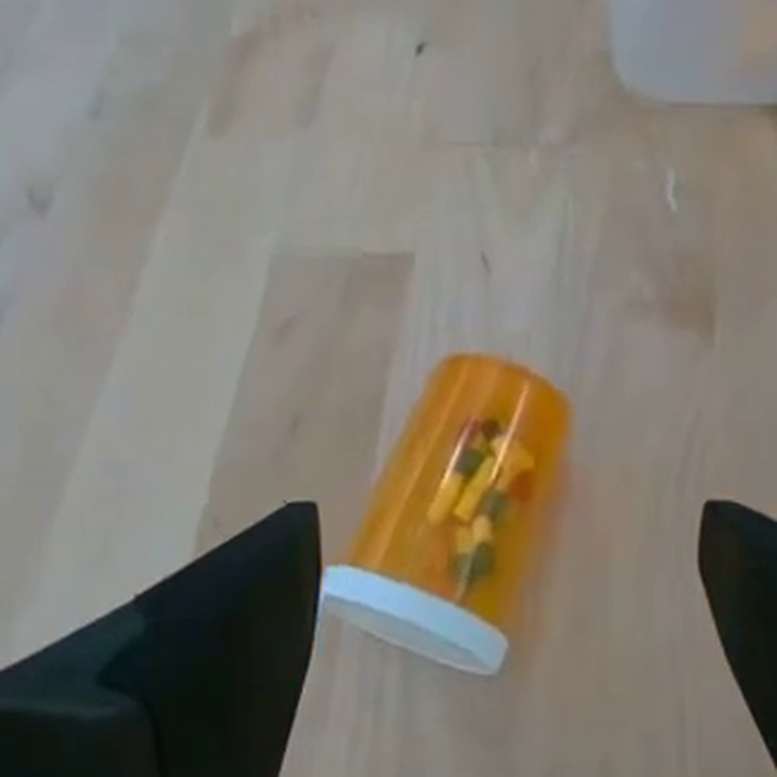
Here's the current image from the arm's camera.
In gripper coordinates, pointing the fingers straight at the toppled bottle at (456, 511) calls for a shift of 1 cm to the left and 3 cm down.
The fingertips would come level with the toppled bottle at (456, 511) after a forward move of 6 cm.
